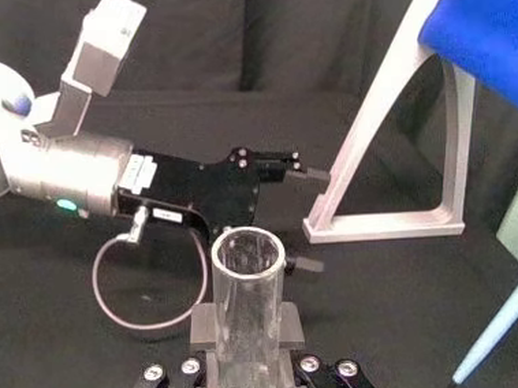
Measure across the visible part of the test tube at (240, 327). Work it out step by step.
Actual span ≈ 1.5 cm
Opposite edges: (216, 327), (279, 327)
Apparent span = 279 - 216 = 63 px
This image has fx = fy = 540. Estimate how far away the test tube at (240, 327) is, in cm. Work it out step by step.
Depth = focal length × actual span / apparent span = 540 × 1.5 / 63 = 12.9 cm
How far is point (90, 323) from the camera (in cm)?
42.7
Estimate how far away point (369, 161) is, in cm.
68.3
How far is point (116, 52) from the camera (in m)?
0.278
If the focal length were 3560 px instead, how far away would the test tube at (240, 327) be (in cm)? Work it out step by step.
Depth = focal length × actual span / apparent span = 3560 × 1.5 / 63 = 84.8 cm
